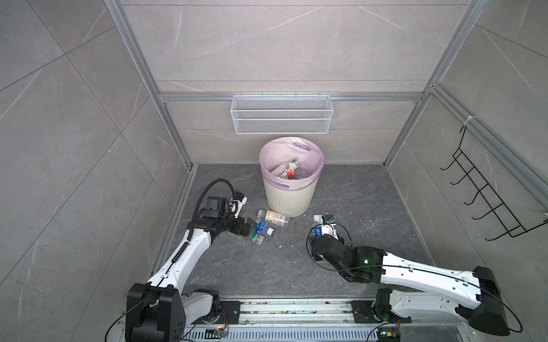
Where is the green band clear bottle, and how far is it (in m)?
(259, 239), 0.885 m
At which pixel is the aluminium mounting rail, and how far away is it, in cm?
(326, 311), 76.5 cm
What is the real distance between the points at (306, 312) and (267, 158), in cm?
62.9
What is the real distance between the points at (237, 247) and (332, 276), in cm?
41.2
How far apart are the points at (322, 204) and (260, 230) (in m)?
0.352
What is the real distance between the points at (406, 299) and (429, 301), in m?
0.066
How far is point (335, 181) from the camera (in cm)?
115.3
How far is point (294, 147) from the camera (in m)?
0.948
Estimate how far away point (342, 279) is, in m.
0.830
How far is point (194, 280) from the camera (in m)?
0.824
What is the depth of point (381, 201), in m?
1.069
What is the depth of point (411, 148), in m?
1.065
